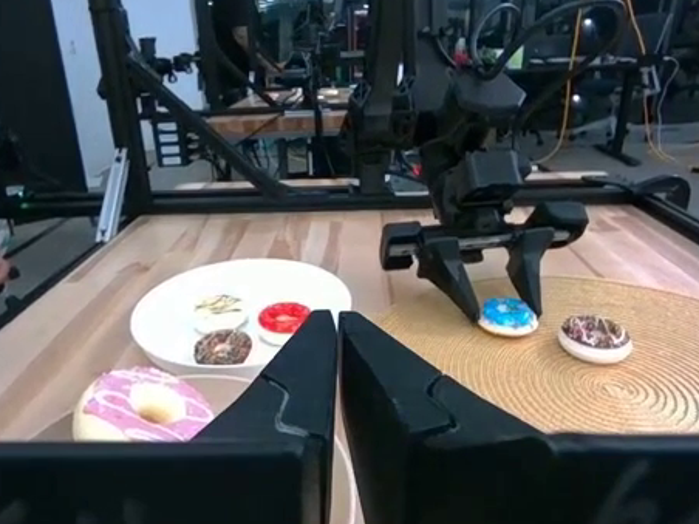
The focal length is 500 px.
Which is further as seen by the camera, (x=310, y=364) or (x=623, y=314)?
(x=623, y=314)

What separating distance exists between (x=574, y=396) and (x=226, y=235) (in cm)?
47.3

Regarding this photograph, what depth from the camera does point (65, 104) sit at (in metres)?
2.939

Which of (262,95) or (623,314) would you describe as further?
(262,95)

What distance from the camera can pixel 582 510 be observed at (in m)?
0.037

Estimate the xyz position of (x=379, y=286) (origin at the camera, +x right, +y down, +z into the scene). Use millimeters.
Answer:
(30, 25, 524)

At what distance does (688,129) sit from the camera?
4.397m

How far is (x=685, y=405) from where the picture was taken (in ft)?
1.151

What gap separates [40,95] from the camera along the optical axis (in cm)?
284.5

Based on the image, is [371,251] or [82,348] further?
[371,251]

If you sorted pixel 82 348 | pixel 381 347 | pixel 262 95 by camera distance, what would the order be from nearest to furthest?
pixel 381 347 → pixel 82 348 → pixel 262 95

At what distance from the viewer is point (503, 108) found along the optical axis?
1.498 ft

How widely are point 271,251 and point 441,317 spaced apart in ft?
0.816

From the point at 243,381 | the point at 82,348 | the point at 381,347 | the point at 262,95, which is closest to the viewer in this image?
the point at 381,347

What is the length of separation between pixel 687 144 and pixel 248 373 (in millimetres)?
4961

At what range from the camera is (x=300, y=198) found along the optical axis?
2.538 ft

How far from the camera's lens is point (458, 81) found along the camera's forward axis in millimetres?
470

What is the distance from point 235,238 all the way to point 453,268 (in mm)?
327

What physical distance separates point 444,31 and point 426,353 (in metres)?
0.336

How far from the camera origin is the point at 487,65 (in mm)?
476

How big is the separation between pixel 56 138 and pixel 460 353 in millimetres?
3292

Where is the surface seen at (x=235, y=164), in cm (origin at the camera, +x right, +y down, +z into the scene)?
(-17.7, -15.1, 76.3)

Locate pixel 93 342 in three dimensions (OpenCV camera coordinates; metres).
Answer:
(-0.230, 0.072, 0.431)
